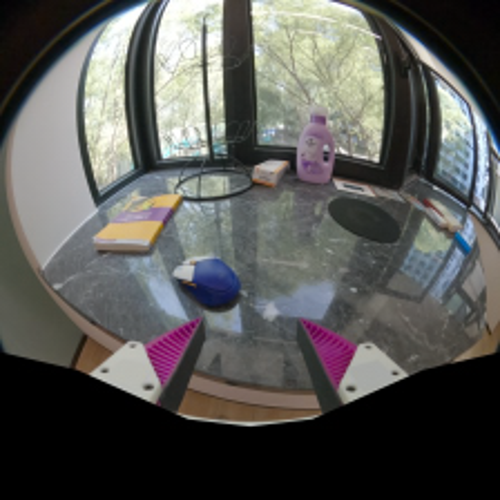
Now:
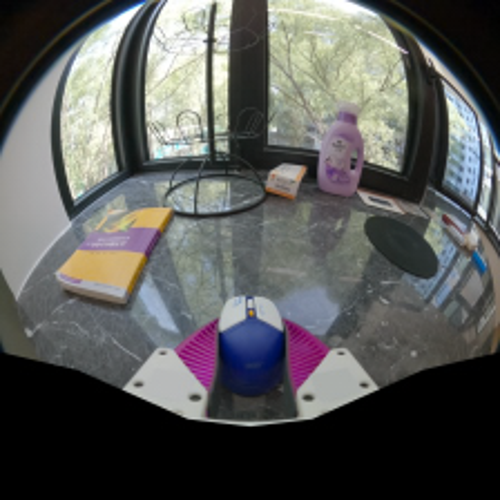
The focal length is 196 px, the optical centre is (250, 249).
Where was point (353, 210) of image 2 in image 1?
[325, 195]
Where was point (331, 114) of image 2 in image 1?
[310, 116]
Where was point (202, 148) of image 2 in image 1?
[203, 150]
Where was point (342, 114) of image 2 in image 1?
[313, 117]
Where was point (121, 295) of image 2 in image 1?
[146, 244]
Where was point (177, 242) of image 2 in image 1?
[185, 215]
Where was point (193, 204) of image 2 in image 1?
[197, 191]
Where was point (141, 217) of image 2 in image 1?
[159, 201]
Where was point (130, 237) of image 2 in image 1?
[152, 213]
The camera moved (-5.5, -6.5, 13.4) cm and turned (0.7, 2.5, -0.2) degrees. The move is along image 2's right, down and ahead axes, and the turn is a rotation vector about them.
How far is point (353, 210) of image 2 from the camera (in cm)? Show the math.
Match in image 1: (325, 195)
Lens distortion: too large to triangulate
Estimated depth ~ 42.7 cm
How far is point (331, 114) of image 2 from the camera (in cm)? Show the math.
Match in image 1: (310, 116)
Lens distortion: too large to triangulate
Estimated depth ~ 47.7 cm
